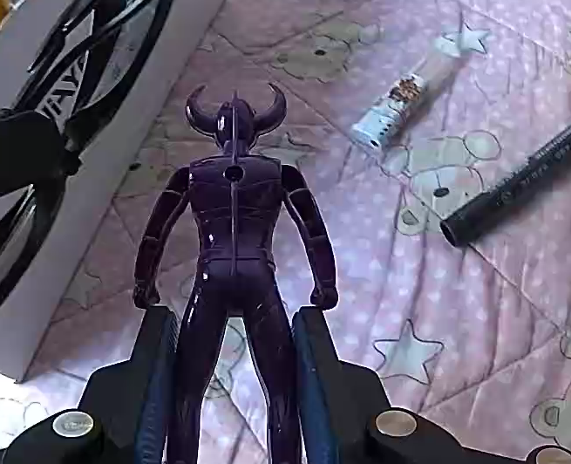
distance from camera to the spot at pixel 478,238 in cm? 23.1 centimeters
distance from camera to the spot at pixel 163,217 in cm? 13.2 centimeters
distance from camera to the spot at pixel 547,451 in cm? 7.4 centimeters
distance from camera to the spot at pixel 79,416 in cm? 7.8 centimeters
distance from camera to the spot at pixel 568,179 in cm? 23.1 centimeters
